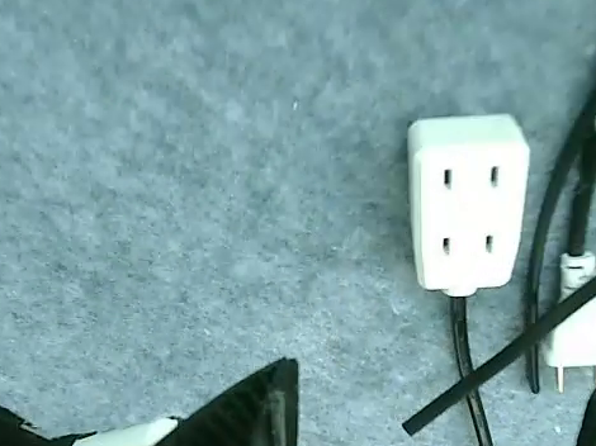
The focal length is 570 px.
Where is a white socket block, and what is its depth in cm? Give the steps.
Position in the image: (469, 202)
Endpoints: (469, 117), (469, 294)
Size in pixels = 294 - 117 = 177 px
Actual size ≈ 5.2 cm
Distance = focal length · actual size / size in pixels = 570 · 5.2 / 177 = 16.7 cm
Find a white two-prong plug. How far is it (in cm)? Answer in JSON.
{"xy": [581, 337], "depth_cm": 18.8}
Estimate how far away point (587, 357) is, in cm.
19.0
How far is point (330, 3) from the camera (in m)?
0.152
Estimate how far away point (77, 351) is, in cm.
22.3
